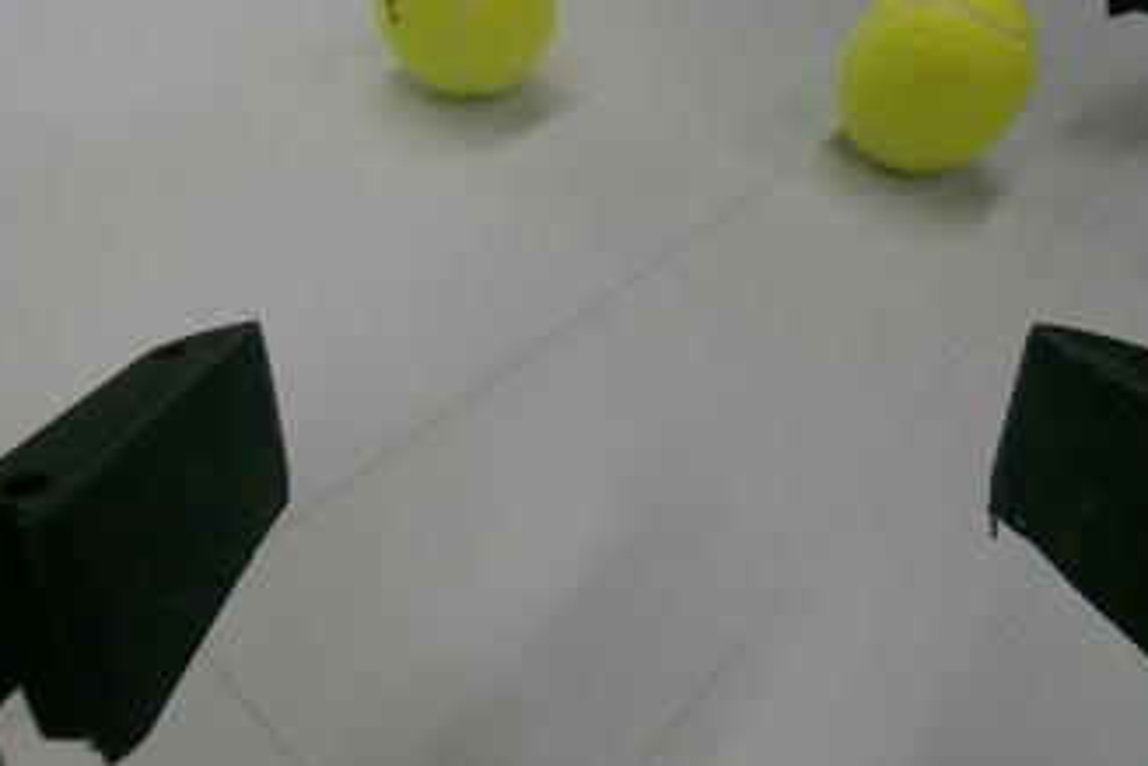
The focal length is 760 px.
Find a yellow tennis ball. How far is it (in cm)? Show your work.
Pixel: (939, 61)
Edges: (838, 85), (1030, 85)
Size in the image = 1030 - 838 = 192 px
Physical size ~ 6.3 cm
Distance = focal length * physical size / size in the image = 760 * 6.3 / 192 = 24.9 cm
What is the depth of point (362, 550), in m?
0.169
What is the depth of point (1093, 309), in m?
0.253
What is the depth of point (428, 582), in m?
0.167
